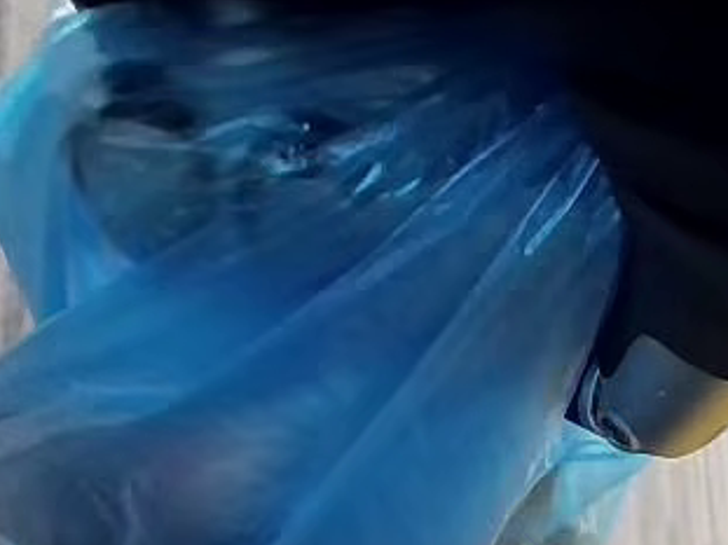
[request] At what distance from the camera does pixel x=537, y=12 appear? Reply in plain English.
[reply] 7.2 centimeters from the camera.
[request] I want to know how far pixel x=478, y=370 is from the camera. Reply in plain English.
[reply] Somewhere near 9.0 centimeters.
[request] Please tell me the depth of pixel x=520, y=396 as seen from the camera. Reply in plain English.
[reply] About 9.5 centimeters.
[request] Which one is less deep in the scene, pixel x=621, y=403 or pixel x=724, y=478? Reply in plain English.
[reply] Pixel x=621, y=403 is the nearer one.
